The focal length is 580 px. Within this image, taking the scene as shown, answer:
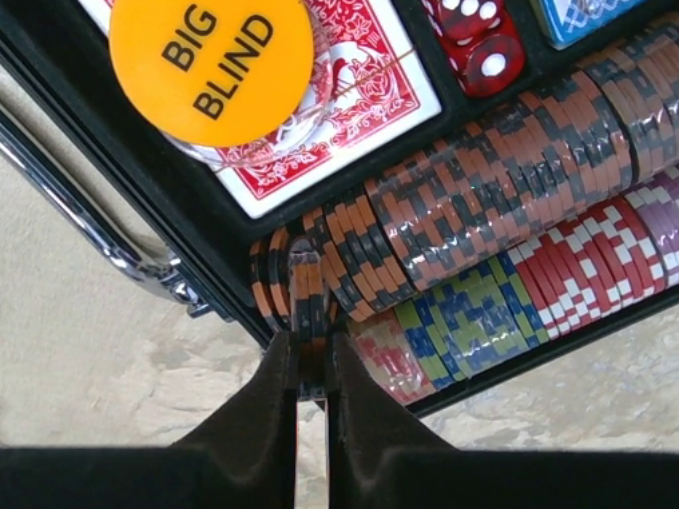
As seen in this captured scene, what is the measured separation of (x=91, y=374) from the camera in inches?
9.43

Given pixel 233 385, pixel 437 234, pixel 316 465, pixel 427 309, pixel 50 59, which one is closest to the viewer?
pixel 50 59

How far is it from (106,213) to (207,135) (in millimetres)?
68

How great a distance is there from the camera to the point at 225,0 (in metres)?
0.14

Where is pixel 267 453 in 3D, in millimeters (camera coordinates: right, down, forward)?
(-9, 25, 73)

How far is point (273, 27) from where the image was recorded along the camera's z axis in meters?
0.14

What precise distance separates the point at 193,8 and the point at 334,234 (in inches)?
2.74

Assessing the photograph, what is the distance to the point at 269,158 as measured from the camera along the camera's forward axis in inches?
6.51

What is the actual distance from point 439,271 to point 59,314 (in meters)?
0.15

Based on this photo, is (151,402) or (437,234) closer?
(437,234)

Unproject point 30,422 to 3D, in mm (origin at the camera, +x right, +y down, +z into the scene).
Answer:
(-140, 76, 252)

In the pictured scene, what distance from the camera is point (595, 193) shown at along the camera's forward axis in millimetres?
163

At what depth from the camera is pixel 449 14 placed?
0.491ft

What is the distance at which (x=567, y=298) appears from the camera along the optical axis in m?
0.18

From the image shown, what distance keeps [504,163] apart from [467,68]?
0.03m

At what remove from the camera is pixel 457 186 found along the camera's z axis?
0.530ft

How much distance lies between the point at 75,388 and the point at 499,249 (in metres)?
0.18

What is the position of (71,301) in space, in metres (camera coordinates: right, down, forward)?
(-0.103, 0.018, 0.218)

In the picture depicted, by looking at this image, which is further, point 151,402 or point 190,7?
point 151,402

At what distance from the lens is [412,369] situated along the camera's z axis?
192mm

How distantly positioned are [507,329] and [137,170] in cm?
12.1

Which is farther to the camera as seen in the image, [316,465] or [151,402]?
[316,465]

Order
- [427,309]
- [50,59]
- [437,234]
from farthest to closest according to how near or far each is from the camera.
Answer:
1. [427,309]
2. [437,234]
3. [50,59]
